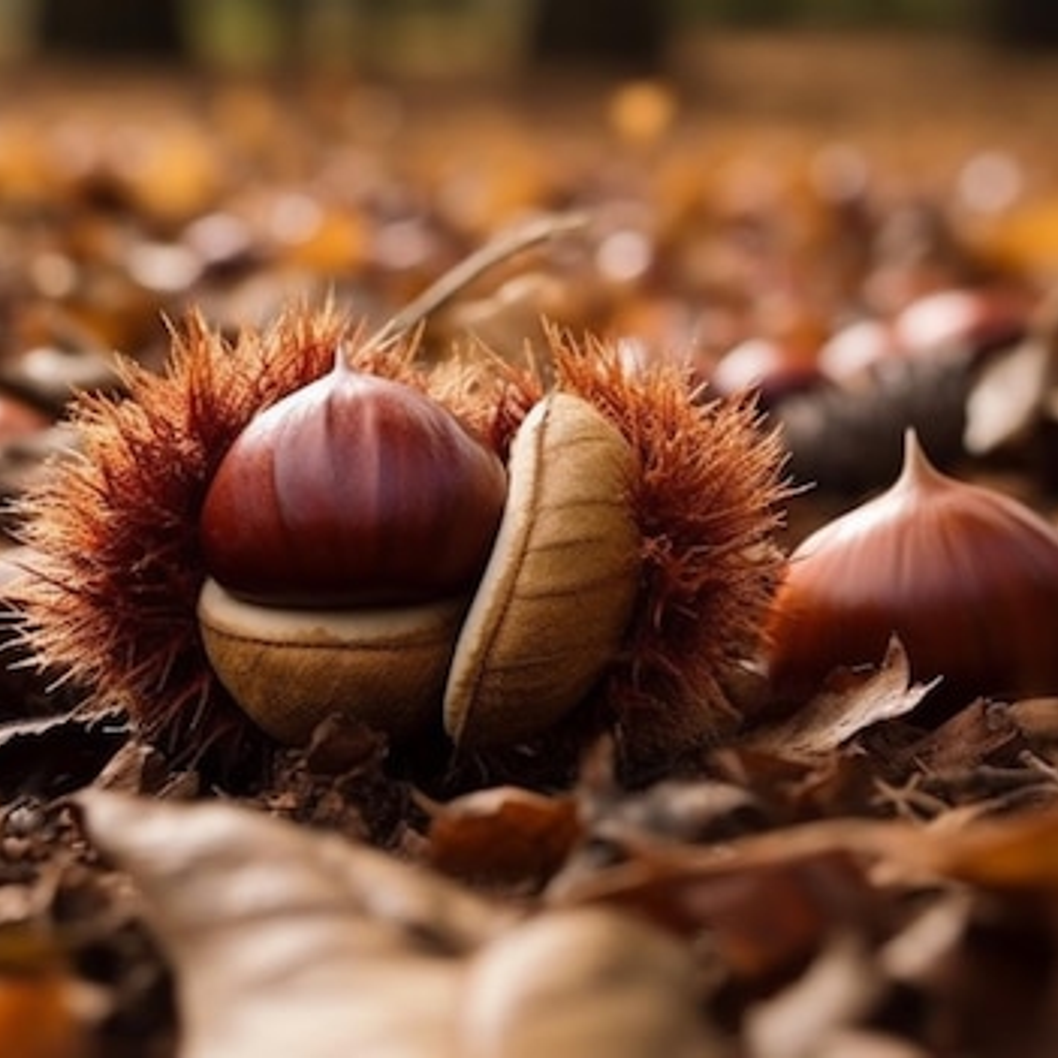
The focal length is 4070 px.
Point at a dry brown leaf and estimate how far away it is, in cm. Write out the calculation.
Position in the image: (845, 709)
Endpoints: (746, 749), (932, 685)
Apparent size = √((932 − 746)² + (749 − 685)²) = 197 px
Actual size ≈ 1.9 cm
Depth = focal length × actual size / apparent size = 4070 × 1.9 / 197 = 39.3 cm
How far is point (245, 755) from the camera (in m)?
0.384
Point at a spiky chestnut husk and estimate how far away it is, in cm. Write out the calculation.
Position in the image: (218, 390)
Endpoints: (25, 522), (773, 535)
Apparent size = √((773 − 25)² + (535 − 522)²) = 748 px
Actual size ≈ 6.9 cm
Depth = focal length × actual size / apparent size = 4070 × 6.9 / 748 = 37.5 cm
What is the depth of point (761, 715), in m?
0.399
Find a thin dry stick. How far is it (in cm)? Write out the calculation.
Position in the image: (471, 275)
Endpoints: (357, 351), (583, 215)
Apparent size = √((583 − 357)² + (351 − 215)²) = 264 px
Actual size ≈ 2.8 cm
Depth = focal length × actual size / apparent size = 4070 × 2.8 / 264 = 43.2 cm
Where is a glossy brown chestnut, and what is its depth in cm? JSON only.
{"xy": [935, 592], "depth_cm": 40.1}
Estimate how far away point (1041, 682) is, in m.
0.405
